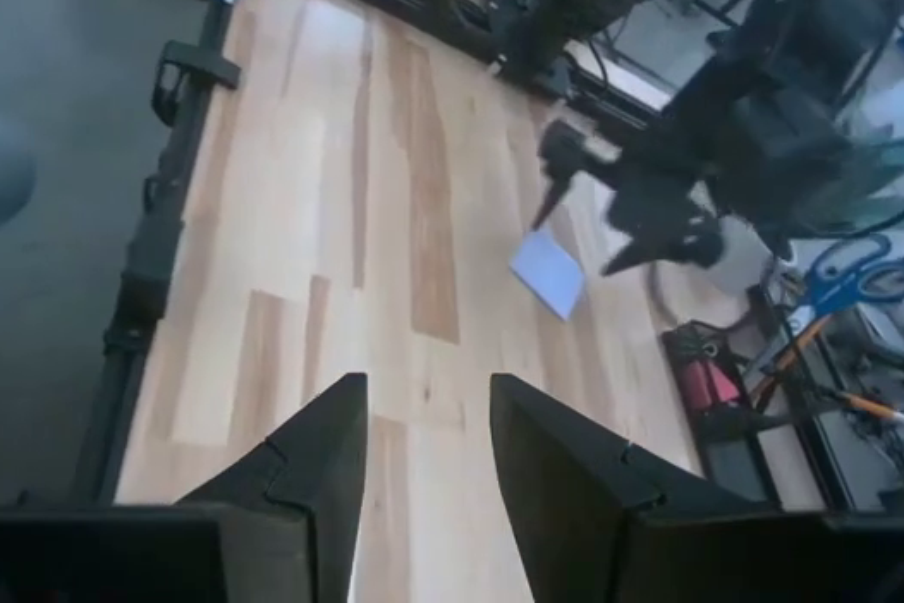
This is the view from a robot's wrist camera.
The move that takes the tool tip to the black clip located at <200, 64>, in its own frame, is 15.4 cm to the left, 7.4 cm up and 39.0 cm forward.
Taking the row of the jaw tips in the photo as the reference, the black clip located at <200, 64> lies above it.
